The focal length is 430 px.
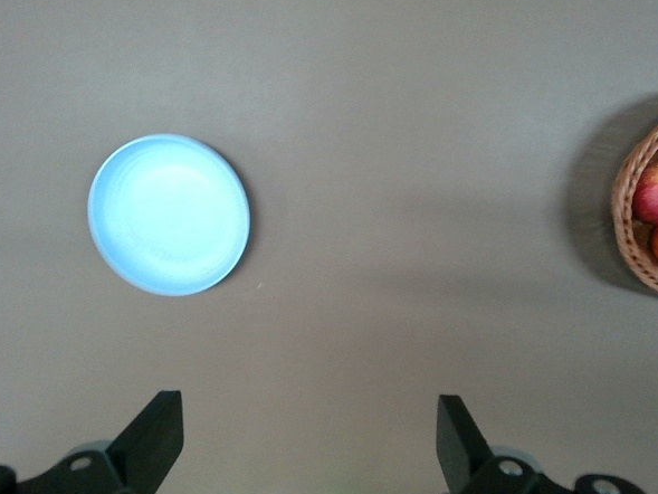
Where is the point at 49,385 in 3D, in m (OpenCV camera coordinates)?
(-0.407, 0.201, 0.629)

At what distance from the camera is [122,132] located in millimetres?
544

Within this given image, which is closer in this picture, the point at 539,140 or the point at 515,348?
the point at 539,140

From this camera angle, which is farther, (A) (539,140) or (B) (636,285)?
(B) (636,285)

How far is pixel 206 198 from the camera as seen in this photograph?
551 mm

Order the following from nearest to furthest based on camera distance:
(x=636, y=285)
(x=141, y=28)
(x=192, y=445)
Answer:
1. (x=141, y=28)
2. (x=636, y=285)
3. (x=192, y=445)

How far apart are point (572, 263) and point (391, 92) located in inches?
12.78

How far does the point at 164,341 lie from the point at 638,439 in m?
0.703

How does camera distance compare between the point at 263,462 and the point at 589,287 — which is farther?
the point at 263,462

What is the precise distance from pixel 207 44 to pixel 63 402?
544 millimetres

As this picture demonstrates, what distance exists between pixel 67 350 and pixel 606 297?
75.1cm

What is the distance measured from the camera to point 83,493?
0.092 m

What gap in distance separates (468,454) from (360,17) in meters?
0.507

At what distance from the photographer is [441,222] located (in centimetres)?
55.6

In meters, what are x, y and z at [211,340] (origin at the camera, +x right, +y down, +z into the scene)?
(-0.164, 0.130, 0.604)

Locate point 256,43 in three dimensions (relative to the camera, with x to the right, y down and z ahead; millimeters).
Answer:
(-86, -240, 515)

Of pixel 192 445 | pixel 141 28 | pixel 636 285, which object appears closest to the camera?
pixel 141 28

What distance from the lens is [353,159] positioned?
542 millimetres

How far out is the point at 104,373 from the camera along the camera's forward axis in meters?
0.622

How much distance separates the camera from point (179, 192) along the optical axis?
0.553 meters

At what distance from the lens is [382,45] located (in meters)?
0.511

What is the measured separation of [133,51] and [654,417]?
2.814ft

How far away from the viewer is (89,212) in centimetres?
54.1
